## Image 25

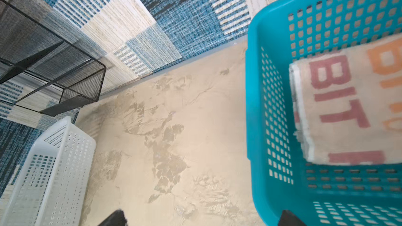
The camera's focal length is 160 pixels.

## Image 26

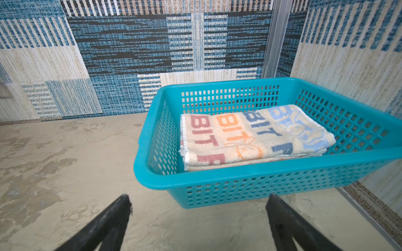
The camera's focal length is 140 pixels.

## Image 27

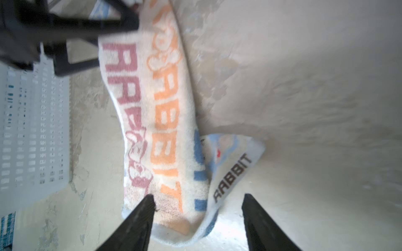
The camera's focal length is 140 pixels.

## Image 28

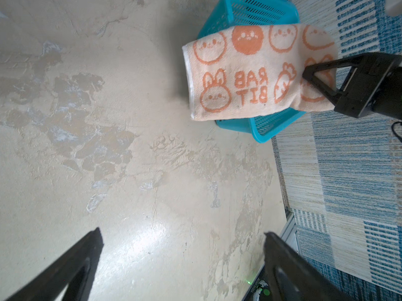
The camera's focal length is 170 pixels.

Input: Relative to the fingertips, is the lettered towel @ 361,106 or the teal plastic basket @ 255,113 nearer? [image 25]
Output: The teal plastic basket.
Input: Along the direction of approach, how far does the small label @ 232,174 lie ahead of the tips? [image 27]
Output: 36 mm.
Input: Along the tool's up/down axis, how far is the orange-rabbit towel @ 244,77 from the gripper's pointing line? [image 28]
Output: Up: 57 mm.
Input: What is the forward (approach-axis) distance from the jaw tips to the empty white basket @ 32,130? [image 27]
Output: 154 mm.
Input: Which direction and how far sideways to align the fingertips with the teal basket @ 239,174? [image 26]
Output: Right: 39 mm.
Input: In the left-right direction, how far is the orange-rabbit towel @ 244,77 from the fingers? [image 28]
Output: Right: 105 mm.
